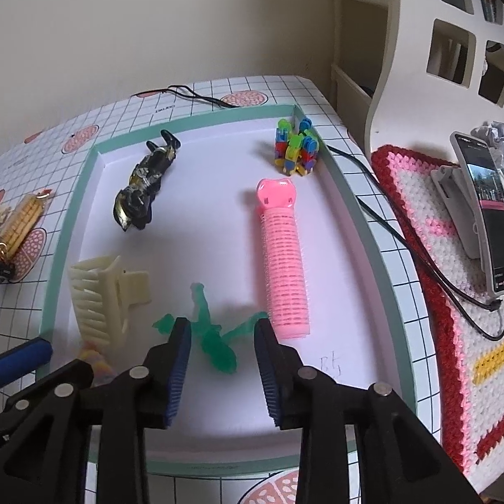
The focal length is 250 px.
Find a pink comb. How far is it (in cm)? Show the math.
Location: (285, 277)
Opposite edges: (265, 260), (301, 256)
Apparent size = √((301 - 265)² + (260 - 256)²) = 36 px
Real size ≈ 2.2 cm
Depth = focal length × real size / apparent size = 250 × 2.2 / 36 = 15.3 cm
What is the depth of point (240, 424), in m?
0.12
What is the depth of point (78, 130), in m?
0.34
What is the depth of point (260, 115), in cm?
23.3
